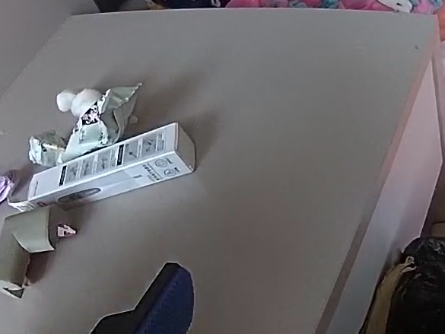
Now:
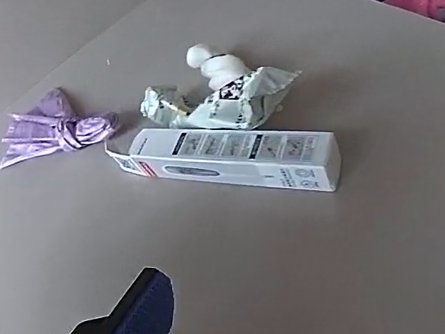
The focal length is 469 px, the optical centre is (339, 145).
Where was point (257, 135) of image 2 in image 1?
[119, 145]
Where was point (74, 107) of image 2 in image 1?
out of view
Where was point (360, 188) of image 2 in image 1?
[217, 163]
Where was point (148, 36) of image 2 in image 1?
[28, 100]
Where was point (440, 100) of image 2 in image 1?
[269, 72]
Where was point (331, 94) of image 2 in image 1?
[179, 97]
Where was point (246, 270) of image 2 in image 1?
[138, 258]
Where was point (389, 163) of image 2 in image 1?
[234, 135]
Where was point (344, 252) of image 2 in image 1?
[211, 217]
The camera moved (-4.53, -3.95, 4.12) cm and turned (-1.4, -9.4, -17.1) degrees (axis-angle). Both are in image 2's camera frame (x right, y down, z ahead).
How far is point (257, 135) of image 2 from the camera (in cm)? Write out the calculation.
Same point in image 1: (119, 145)
Lens distortion: too large to triangulate
Estimated depth ≈ 28.7 cm
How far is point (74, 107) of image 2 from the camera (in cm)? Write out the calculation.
Same point in image 1: out of view, so can't triangulate
Estimated depth ≈ 39.1 cm
